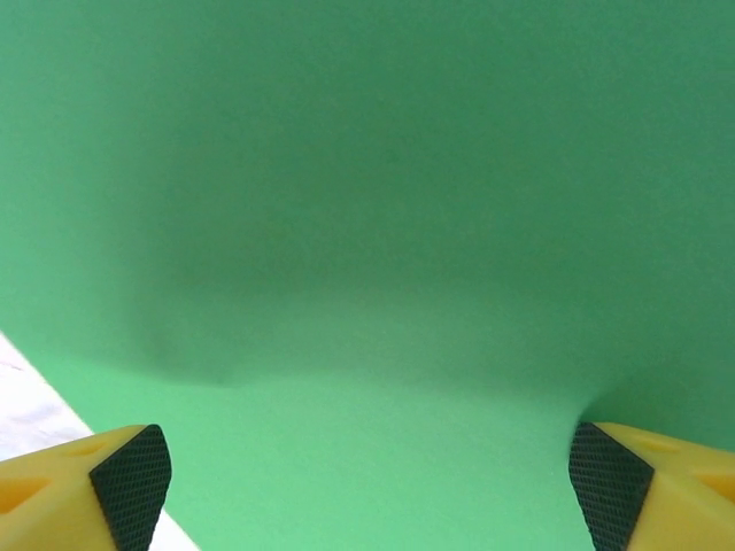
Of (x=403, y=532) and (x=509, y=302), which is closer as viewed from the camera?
(x=509, y=302)

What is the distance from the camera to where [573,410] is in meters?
0.092

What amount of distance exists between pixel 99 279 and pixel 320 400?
5.7 centimetres

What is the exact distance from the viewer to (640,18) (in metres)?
0.063

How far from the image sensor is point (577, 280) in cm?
8.0

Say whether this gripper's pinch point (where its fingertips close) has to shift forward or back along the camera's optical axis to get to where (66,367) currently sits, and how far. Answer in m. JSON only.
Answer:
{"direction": "forward", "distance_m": 0.021}

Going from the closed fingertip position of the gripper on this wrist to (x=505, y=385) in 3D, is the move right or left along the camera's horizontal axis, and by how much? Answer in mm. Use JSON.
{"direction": "right", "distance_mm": 28}

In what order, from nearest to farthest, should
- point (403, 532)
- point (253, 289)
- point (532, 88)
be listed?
point (532, 88)
point (253, 289)
point (403, 532)

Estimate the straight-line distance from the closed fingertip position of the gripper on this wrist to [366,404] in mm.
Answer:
10

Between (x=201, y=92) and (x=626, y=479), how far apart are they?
0.323 feet

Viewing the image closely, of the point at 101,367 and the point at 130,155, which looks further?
the point at 101,367

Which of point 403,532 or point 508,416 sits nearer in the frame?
point 508,416

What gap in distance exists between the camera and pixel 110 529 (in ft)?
0.248

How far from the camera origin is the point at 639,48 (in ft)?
0.212

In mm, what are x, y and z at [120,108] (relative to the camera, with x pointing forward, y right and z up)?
(83, -45, 31)

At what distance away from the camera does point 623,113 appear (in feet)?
0.224

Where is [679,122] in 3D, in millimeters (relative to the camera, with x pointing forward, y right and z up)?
(67, 48, 23)

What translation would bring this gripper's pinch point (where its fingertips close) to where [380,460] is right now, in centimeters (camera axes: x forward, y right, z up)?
(1.5, 0.3, -0.9)

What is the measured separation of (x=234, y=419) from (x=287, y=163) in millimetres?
65

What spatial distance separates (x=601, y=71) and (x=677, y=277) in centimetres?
3.7

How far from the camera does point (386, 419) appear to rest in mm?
102

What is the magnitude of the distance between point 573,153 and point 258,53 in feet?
0.177

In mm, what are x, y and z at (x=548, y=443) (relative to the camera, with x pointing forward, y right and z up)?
(96, 40, -36)

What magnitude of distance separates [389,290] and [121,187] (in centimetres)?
5.7

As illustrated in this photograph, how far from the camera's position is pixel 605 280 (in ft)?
0.260

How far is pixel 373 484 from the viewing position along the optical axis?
0.364ft

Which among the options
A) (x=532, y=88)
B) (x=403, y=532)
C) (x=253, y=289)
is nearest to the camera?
(x=532, y=88)
